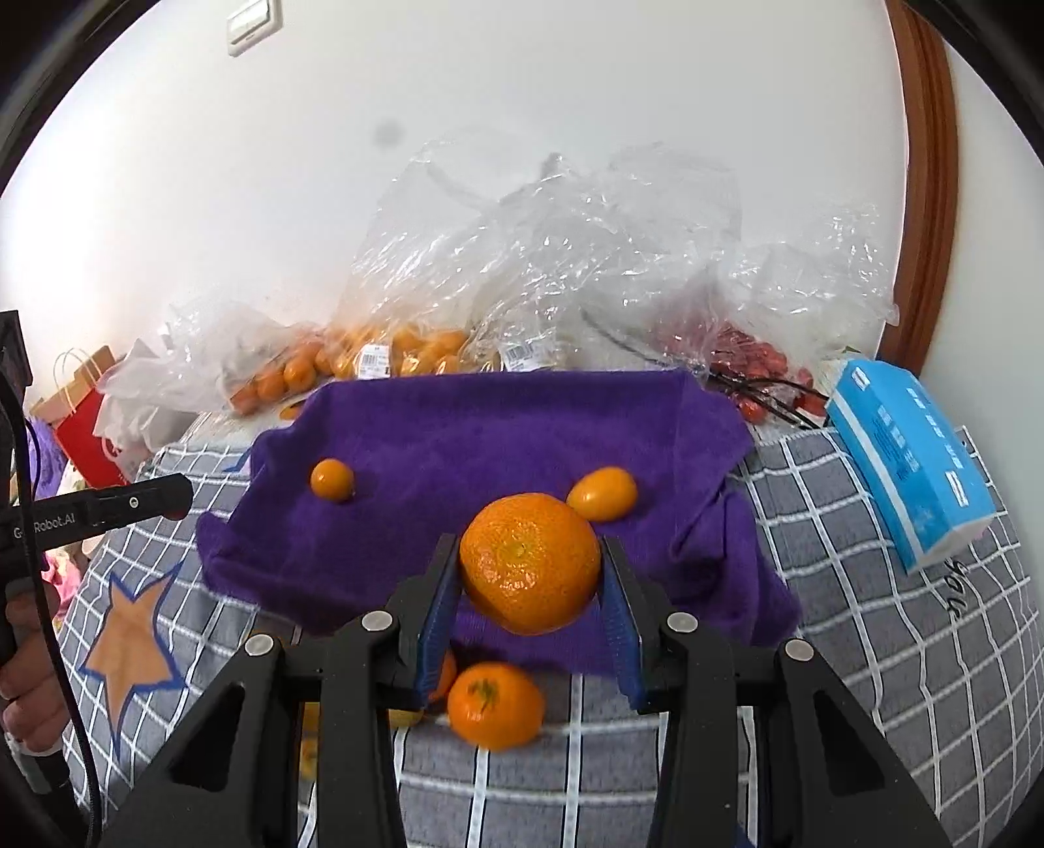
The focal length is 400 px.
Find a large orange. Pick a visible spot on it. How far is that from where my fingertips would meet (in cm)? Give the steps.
Where the fingertips would meet: pixel (533, 554), depth ~ 12.9 cm
Large orange: pixel (530, 558), depth ~ 10.0 cm
Ahead = object depth - fingertip depth = 10.0 - 12.9 = -2.9 cm
Right of the fingertips ~ -0.1 cm
Down from the fingertips ~ -0.7 cm
Straight-line distance = sqrt(ahead**2 + right**2 + down**2) = sqrt((-2.9)**2 + (-0.1)**2 + (-0.7)**2) = 3.0 cm
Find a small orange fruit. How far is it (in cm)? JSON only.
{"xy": [494, 708], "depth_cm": 14.0}
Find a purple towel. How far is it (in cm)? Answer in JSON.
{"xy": [432, 449], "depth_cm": 30.9}
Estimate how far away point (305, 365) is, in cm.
41.8
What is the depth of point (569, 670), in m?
0.175
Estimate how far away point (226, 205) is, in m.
0.354
